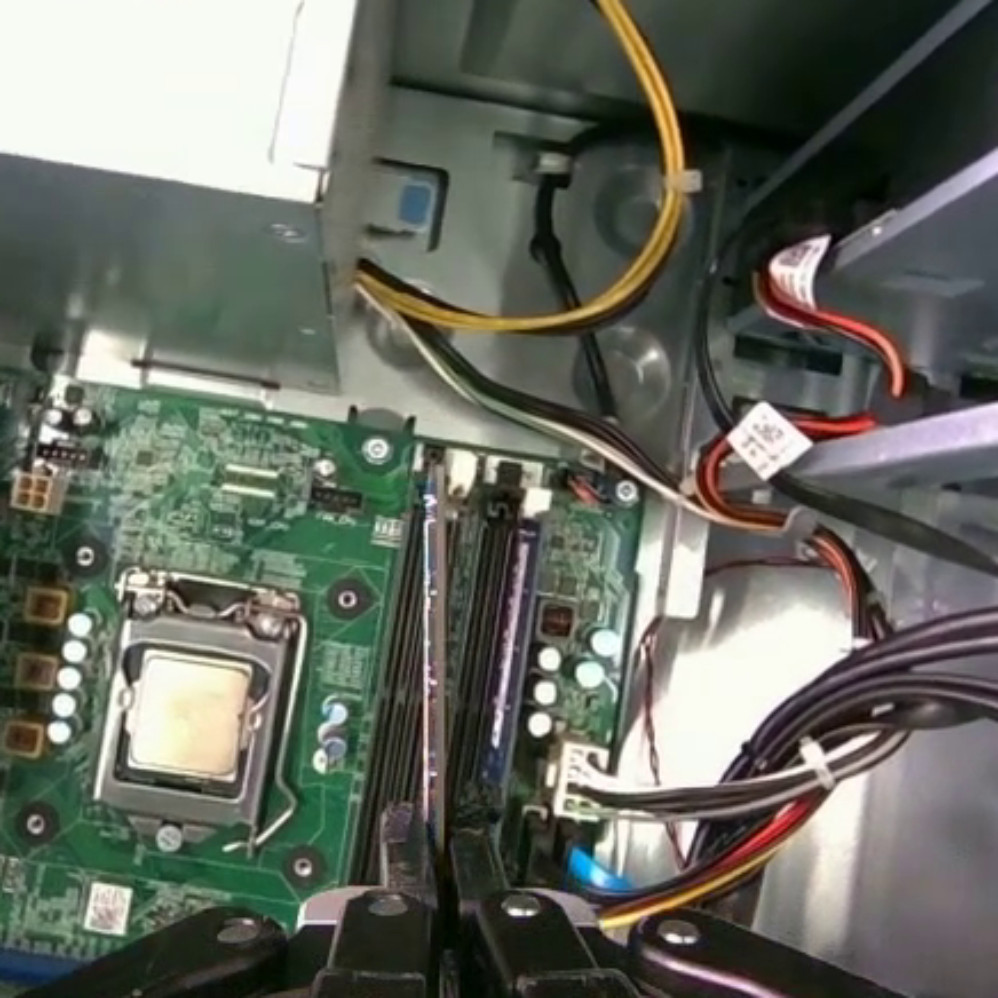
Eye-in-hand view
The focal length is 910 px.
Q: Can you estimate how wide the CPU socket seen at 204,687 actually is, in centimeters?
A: roughly 5.0cm
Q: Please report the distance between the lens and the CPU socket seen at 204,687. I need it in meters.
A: roughly 0.249m
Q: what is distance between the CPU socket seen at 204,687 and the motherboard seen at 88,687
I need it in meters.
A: roughly 0.033m
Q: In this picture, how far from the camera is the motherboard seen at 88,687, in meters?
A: roughly 0.252m
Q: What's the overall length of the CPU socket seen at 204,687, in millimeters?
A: roughly 71mm
